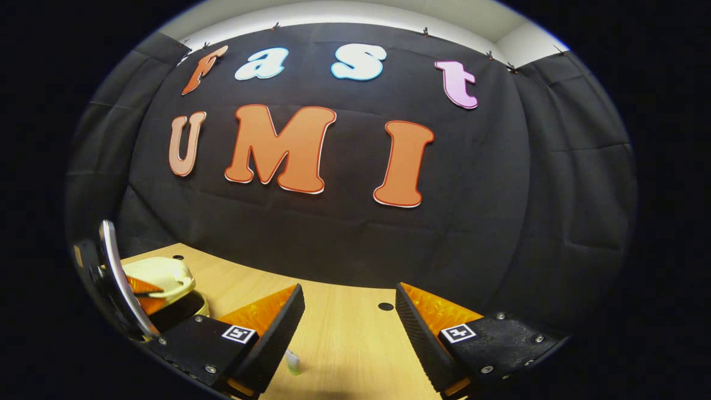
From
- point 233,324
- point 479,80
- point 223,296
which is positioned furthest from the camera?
point 479,80

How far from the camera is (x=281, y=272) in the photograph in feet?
2.120

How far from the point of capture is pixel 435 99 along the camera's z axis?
1.791 ft

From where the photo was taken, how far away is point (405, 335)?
1.304 feet

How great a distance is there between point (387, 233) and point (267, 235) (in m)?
0.408

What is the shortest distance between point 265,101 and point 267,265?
0.678m

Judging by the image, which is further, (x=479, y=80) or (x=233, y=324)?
(x=479, y=80)

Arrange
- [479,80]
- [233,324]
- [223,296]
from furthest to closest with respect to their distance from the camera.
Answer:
[479,80] > [223,296] > [233,324]

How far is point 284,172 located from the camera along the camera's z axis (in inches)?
22.49

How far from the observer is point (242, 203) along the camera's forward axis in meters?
0.591

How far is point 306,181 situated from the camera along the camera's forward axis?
1.894 ft

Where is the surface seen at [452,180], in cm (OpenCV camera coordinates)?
(32.4, -7.4, 59.0)

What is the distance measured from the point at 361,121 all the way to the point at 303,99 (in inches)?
8.42

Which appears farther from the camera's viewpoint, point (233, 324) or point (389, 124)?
point (389, 124)

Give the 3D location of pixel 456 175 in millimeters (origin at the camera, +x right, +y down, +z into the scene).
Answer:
(339, -93, 588)

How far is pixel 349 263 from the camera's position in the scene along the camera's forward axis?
0.637 meters

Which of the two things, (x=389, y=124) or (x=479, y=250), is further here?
(x=479, y=250)

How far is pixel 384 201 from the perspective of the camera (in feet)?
1.953

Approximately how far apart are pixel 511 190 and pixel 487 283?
47.1cm

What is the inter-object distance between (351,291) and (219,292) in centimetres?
45.8

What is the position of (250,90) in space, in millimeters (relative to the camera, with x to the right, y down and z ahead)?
(-382, -463, 532)

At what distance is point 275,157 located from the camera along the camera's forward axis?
1.846 ft

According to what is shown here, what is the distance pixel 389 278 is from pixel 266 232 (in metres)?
0.477
